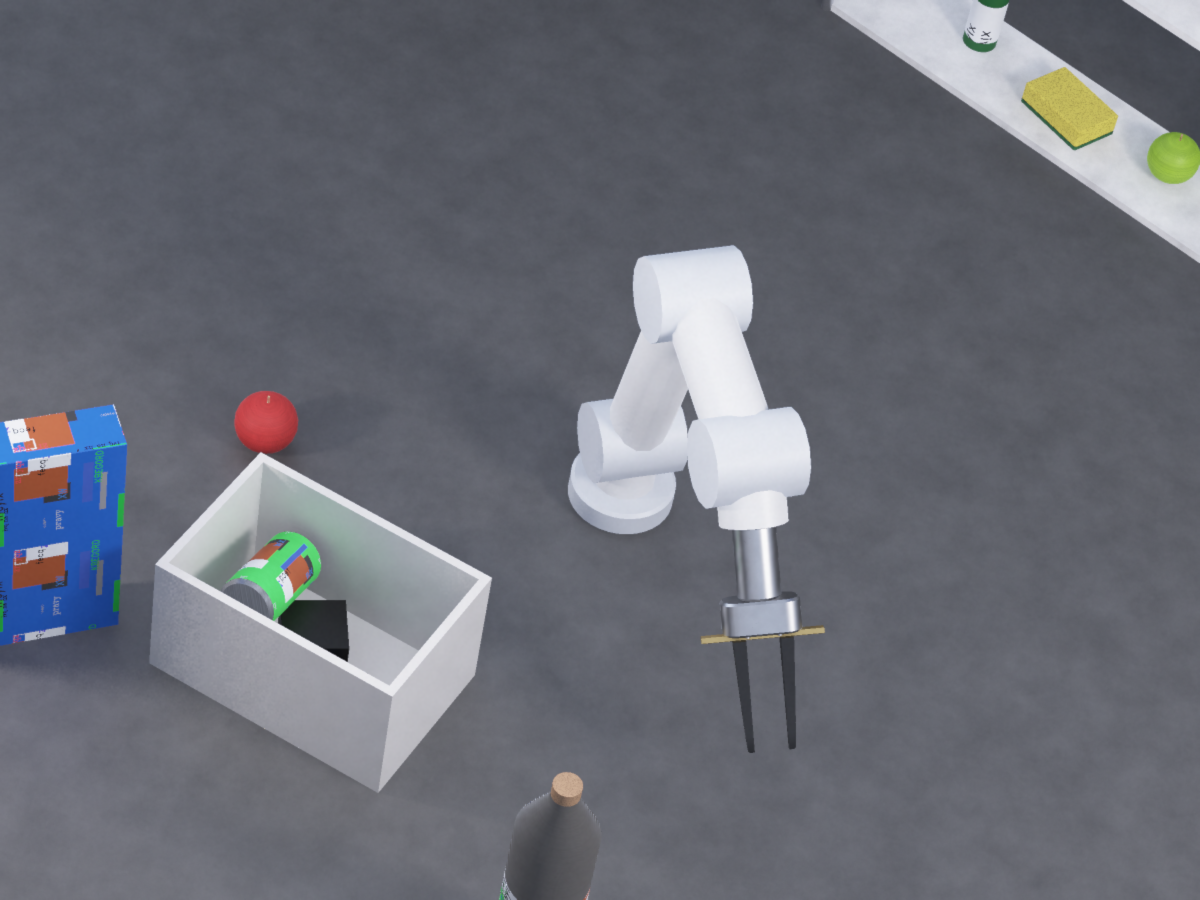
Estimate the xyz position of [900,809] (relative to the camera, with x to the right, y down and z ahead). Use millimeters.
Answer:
(331, 396, 3759)

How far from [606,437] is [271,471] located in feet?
1.288

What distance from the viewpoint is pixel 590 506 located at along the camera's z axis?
3.953 meters

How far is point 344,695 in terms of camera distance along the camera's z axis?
3597 millimetres

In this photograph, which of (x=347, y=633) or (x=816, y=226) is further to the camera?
(x=816, y=226)

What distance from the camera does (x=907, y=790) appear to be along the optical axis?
3778 mm

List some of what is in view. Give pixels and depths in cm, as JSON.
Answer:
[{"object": "bottle", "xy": [553, 846], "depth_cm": 335.2}]

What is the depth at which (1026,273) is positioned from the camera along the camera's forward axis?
4.363 metres

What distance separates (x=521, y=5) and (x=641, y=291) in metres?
1.017

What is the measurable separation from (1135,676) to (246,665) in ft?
3.398

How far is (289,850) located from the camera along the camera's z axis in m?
3.612

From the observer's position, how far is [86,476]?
357.8cm

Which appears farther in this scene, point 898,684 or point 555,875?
point 898,684

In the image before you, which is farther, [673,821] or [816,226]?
[816,226]

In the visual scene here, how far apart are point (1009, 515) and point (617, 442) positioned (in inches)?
20.31

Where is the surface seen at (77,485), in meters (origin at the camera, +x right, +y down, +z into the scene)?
(-0.549, 0.037, 3.584)

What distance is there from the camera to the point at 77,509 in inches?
142.23

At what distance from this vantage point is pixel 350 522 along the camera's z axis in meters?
3.731
